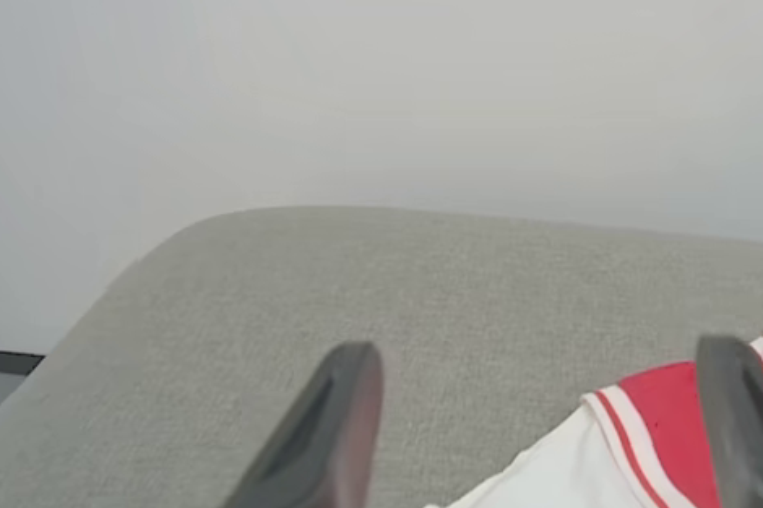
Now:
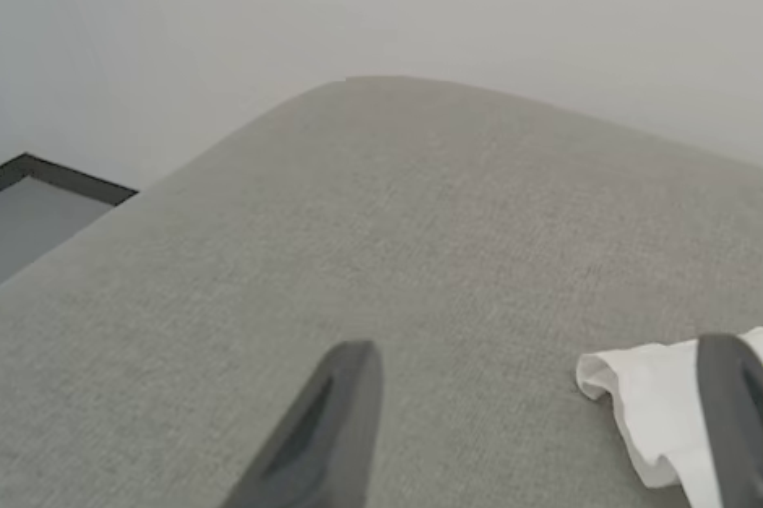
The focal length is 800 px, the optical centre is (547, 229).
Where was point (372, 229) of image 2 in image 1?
[235, 400]
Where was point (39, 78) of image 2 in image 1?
out of view
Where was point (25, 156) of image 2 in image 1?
out of view
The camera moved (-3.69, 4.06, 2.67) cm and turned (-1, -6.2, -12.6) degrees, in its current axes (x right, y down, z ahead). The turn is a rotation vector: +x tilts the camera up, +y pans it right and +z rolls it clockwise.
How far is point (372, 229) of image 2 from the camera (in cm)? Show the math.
Same point in image 1: (235, 400)
Lens distortion: small
Without the rotation = (235, 400) rotated by (1, 6.2, 12.6) degrees = (304, 320)
Shift in y = 320 - 229 = 91 px
Pixels from centre = 320 - 229 = 91 px
Depth = (focal length * move down - pixels from centre * move ahead) / shift = (800 * 4.06 - 91 * 2.67) / 91 = (3248 - 242.97) / 91 = 3005.03 / 91 = 33.0 cm
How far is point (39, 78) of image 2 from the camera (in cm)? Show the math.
Same point in image 1: out of view, so can't triangulate
Estimated depth ≈ 84.2 cm
